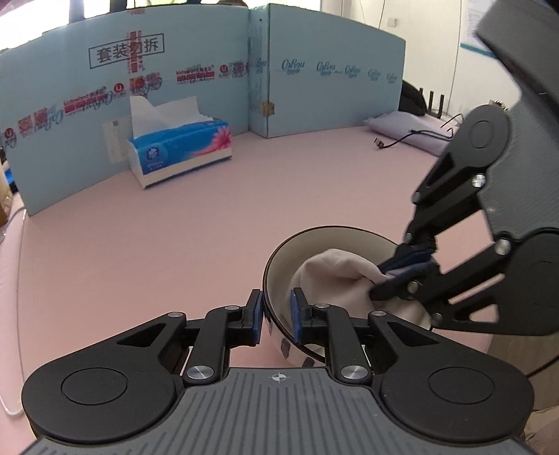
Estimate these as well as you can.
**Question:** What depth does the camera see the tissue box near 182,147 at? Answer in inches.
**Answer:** 13.4 in.

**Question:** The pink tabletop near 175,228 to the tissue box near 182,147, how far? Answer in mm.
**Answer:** 138 mm.

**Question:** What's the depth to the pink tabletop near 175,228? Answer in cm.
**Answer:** 27.2 cm.

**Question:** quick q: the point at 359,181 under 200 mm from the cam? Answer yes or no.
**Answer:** No.

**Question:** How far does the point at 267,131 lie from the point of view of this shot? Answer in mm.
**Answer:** 490 mm.

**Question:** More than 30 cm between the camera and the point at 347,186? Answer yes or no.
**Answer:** Yes.

